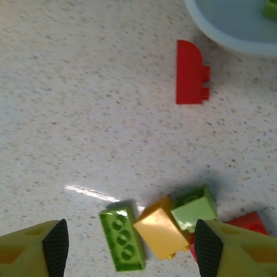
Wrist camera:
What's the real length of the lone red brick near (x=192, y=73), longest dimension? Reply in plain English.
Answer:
The estimate for the length of the lone red brick near (x=192, y=73) is 43 millimeters.
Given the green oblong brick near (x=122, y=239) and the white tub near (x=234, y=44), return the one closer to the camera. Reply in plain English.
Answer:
Comparing how far the green oblong brick near (x=122, y=239) and the white tub near (x=234, y=44) are from the camera, the nearer is the white tub.
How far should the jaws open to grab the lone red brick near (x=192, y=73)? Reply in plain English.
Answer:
The estimated width of the lone red brick near (x=192, y=73) is 26 millimeters.
